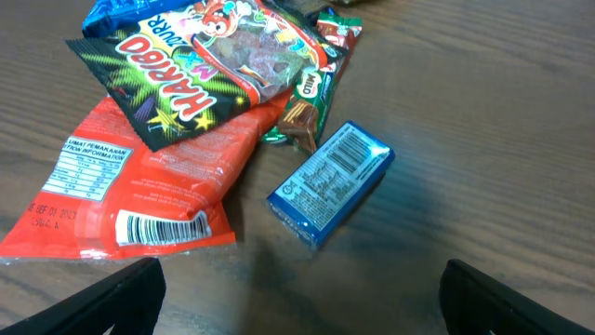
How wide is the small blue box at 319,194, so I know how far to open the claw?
39 millimetres.
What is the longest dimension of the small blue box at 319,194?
77 millimetres.
